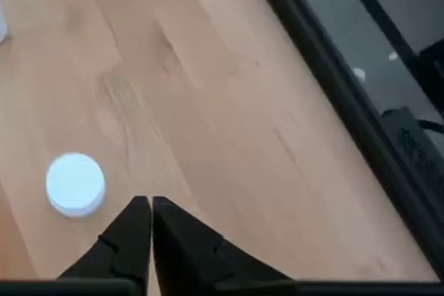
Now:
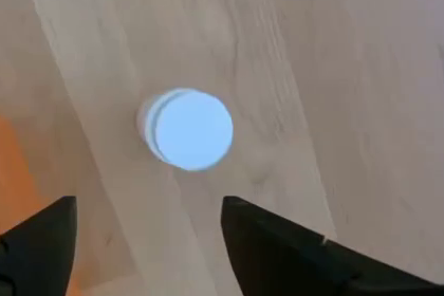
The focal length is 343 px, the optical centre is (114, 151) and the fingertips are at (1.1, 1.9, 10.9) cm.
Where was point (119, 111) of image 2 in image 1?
[39, 191]
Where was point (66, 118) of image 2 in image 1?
out of view
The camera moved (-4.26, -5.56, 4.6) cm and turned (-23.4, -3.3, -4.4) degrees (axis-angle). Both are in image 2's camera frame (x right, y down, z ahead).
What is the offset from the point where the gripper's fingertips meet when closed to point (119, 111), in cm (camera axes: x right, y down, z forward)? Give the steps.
In image 1: (39, 191)
Lens distortion: small
With the camera's turn undone = (39, 191) rotated by (23.4, 3.3, 4.4) degrees = (60, 43)
Parallax in y = 43 - 111 = -68 px
Pixels from centre = 43 - 151 = -108 px
Depth = (focal length * move down - pixels from centre * move ahead) / parallax = (343 * (-5.56) - (-108) * 4.6) / (-68) = (-1907.08 - (-496.8)) / (-68) = -1410.28 / (-68) = 20.7 cm
Right of the camera = (x - centre x) * depth / focal length = (119 - 114) * 20.7 / 343 = 0.3 cm
Down from the camera = (y - centre y) * depth / focal length = (111 - 151) * 20.7 / 343 = -2.4 cm
From the fingertips = (right, down, depth) - fingertips = (0.3, -2.4, 20.7) - (1.1, 1.9, 10.9) = (-0.8, -4.3, 9.8) cm
Would closing now pinch that exact spot? no
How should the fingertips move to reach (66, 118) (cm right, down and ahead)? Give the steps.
In image 1: out of view, so can't triangulate
Depth ≈ 21.1 cm
Right of the camera = (x - centre x) * depth / focal length = (66 - 114) * 21.1 / 343 = -3.0 cm
Down from the camera = (y - centre y) * depth / focal length = (118 - 151) * 21.1 / 343 = -2.0 cm
From the fingertips = (right, down, depth) - fingertips = (-3.0, -2.0, 21.1) - (1.1, 1.9, 10.9) = (-4.1, -3.9, 10.2) cm
Would closing now pinch that exact spot? no
